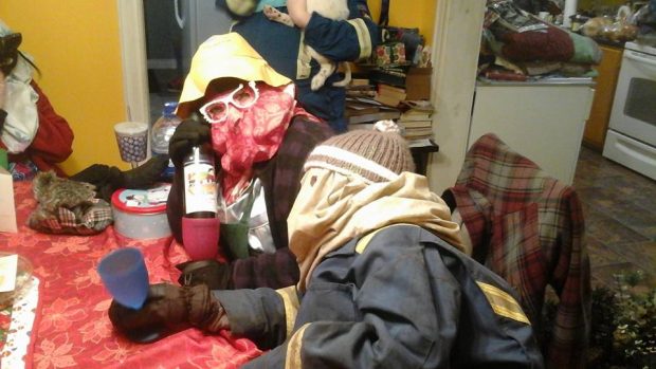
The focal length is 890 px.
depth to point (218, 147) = 2180 mm.
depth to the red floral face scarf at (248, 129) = 2152 mm.
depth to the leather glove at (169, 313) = 1820 mm.
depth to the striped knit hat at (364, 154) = 1872 mm.
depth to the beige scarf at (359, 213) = 1763 mm.
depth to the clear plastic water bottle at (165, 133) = 2509 mm.
